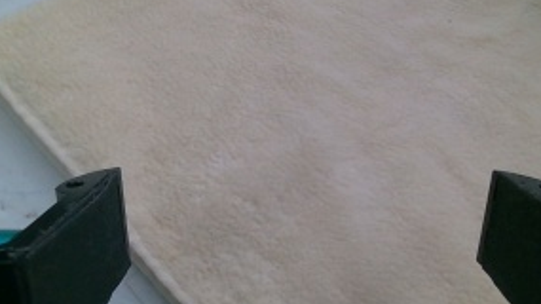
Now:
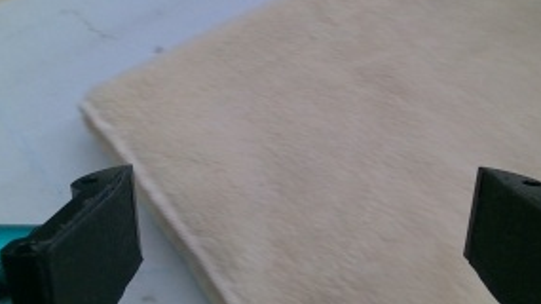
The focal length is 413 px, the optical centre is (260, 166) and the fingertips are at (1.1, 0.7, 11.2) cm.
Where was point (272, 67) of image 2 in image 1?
[153, 5]
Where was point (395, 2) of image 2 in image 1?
out of view
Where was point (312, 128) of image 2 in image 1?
[189, 54]
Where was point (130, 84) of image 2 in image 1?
[6, 26]
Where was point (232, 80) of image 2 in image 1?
[111, 18]
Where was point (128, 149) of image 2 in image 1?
[1, 80]
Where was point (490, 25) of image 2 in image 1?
out of view
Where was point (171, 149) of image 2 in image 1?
[43, 77]
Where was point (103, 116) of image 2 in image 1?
out of view
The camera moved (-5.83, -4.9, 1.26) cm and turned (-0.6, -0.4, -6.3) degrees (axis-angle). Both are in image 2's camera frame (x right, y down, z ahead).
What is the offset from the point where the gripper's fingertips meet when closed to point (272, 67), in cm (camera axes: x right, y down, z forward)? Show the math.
In image 1: (153, 5)
Lens distortion: small
Without the rotation = (153, 5) rotated by (0.6, 0.4, 6.3) degrees = (174, -10)
Parallax in x = 174 - 272 = -98 px
Pixels from centre = 174 - 260 = -86 px
Depth = (focal length * move right - pixels from centre * move ahead) / parallax = (413 * (-5.83) - (-86) * 1.26) / (-98) = (-2407.79 - (-108.36)) / (-98) = -2299.43 / (-98) = 23.5 cm
Right of the camera = (x - centre x) * depth / focal length = (272 - 260) * 23.5 / 413 = 0.7 cm
Down from the camera = (y - centre y) * depth / focal length = (67 - 166) * 23.5 / 413 = -5.6 cm
From the fingertips = (right, down, depth) - fingertips = (0.7, -5.6, 23.5) - (1.1, 0.7, 11.2) = (-0.4, -6.3, 12.3) cm
Between the fingers? no
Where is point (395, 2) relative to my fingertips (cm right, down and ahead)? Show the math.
In image 1: out of view, so can't triangulate
Depth by eye ≈ 26.9 cm
Right of the camera = (x - centre x) * depth / focal length = (395 - 260) * 26.9 / 413 = 8.8 cm
Down from the camera = (y - centre y) * depth / focal length = (2 - 166) * 26.9 / 413 = -10.7 cm
From the fingertips = (right, down, depth) - fingertips = (8.8, -10.7, 26.9) - (1.1, 0.7, 11.2) = (7.7, -11.4, 15.7) cm
Between the fingers? no
